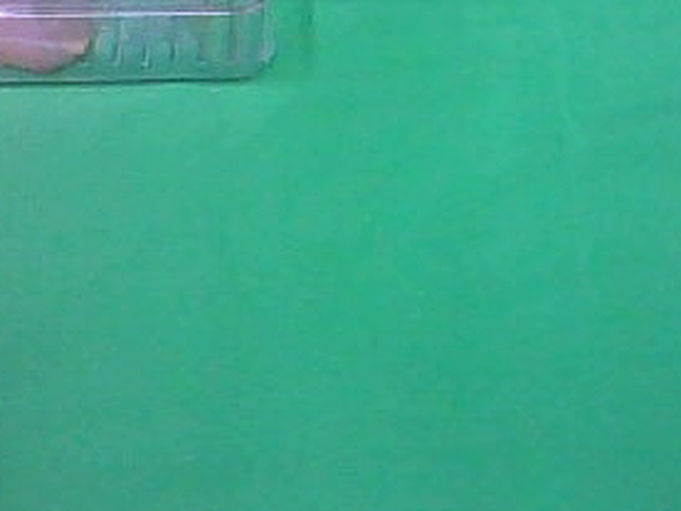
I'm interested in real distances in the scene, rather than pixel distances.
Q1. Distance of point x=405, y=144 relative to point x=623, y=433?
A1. 127 millimetres

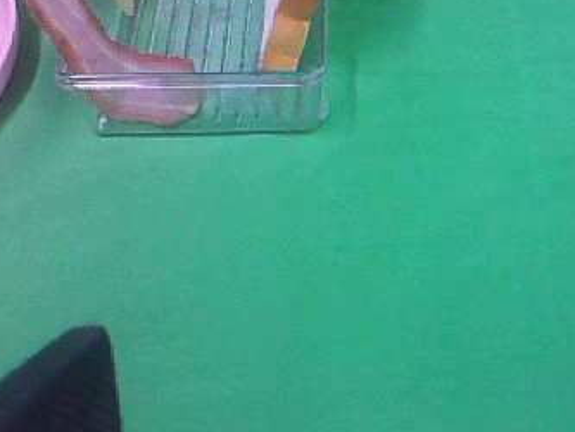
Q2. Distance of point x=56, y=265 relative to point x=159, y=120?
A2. 94 millimetres

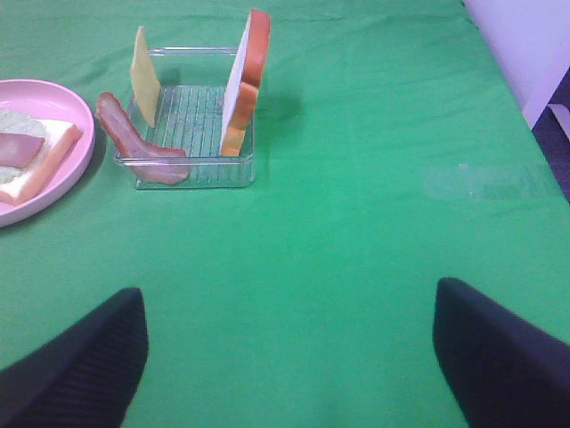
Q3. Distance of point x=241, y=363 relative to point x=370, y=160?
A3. 256 millimetres

